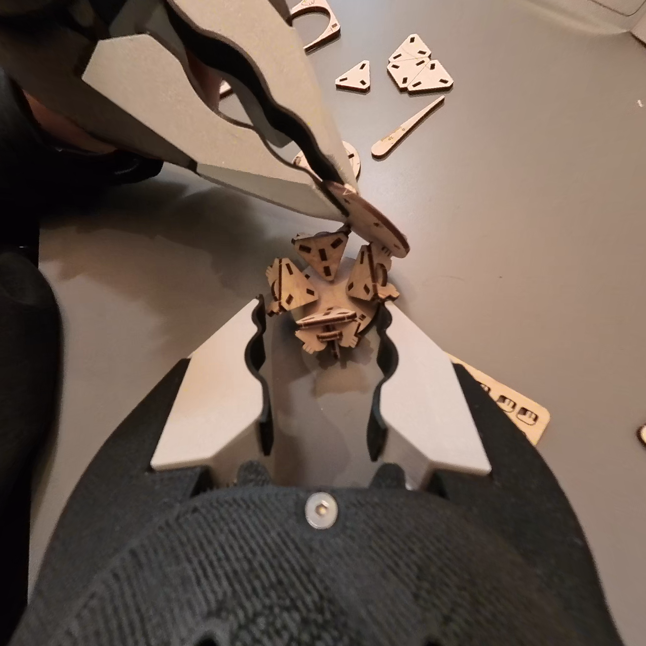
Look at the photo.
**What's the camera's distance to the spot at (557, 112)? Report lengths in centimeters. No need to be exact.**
Roughly 16 cm.

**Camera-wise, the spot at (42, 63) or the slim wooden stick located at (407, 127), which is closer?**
The spot at (42, 63).

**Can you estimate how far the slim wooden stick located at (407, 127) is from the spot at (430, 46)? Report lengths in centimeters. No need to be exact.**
Roughly 8 cm.

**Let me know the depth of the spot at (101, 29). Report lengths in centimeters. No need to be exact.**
Roughly 9 cm.

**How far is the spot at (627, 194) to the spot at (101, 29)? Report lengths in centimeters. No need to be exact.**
Roughly 24 cm.

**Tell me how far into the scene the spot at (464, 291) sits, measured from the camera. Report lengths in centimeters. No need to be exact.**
Roughly 15 cm.

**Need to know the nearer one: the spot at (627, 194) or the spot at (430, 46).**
The spot at (627, 194).

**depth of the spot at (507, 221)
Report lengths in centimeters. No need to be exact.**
Roughly 15 cm.

